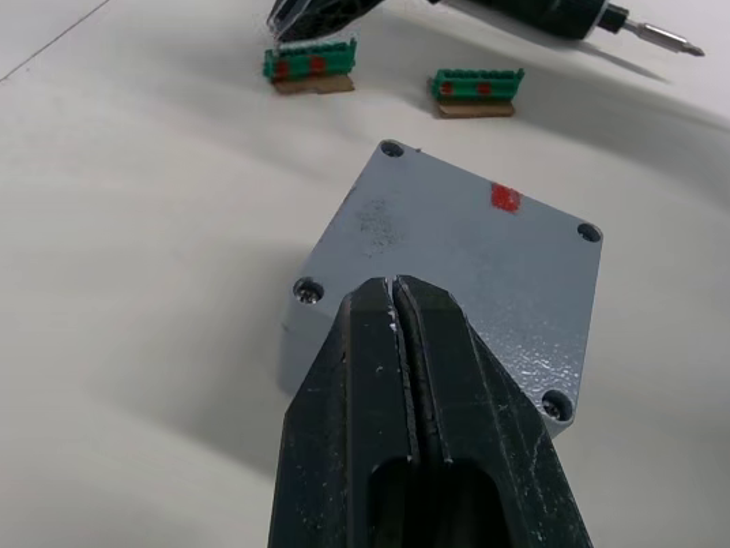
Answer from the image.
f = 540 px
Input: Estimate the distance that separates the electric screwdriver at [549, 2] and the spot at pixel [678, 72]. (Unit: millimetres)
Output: roughly 94 mm
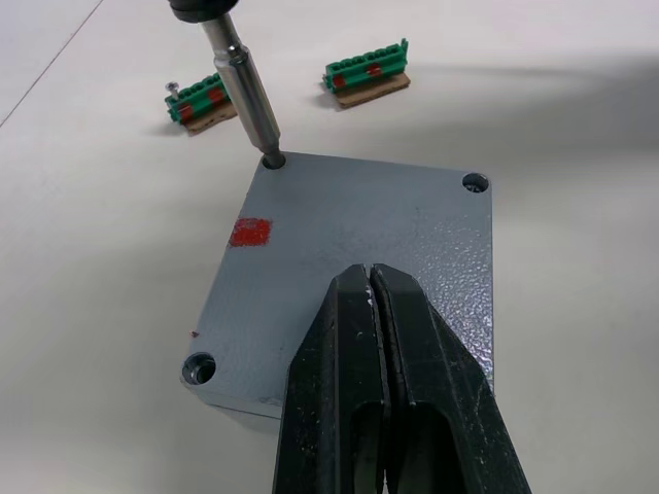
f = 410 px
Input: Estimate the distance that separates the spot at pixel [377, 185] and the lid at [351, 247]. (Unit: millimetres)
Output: roughly 22 mm
